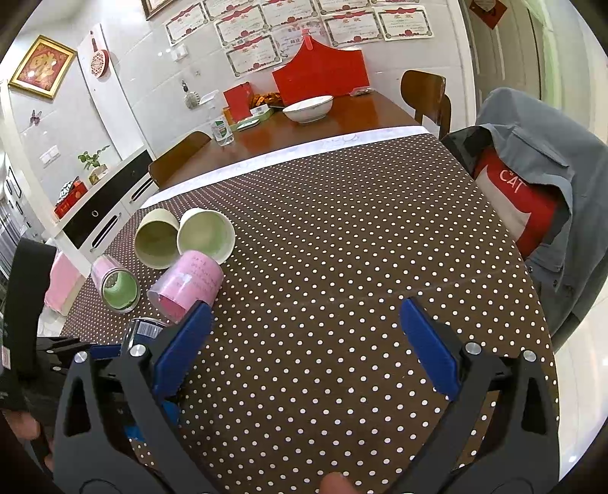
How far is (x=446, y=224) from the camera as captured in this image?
220 millimetres

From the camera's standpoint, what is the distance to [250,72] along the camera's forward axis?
1.040m

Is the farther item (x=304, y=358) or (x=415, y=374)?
(x=304, y=358)

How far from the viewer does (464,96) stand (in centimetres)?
95.1

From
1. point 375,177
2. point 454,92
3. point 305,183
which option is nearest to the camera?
point 375,177

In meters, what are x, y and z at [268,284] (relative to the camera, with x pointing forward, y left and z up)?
(0.239, 0.038, -0.052)

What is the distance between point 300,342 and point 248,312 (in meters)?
0.066

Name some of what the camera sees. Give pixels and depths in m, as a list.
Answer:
- bowl (308, 108): 0.631 m

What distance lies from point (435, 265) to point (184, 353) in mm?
206

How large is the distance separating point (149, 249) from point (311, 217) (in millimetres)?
262

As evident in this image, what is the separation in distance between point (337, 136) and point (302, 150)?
0.085 metres

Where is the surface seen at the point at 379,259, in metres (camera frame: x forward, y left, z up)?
(0.219, -0.072, -0.024)

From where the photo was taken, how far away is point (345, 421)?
122 mm

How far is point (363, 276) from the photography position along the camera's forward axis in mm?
211

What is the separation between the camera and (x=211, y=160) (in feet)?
2.345

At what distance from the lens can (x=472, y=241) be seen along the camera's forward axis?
19.2cm

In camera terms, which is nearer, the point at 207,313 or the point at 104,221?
the point at 207,313

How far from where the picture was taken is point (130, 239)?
47.2cm
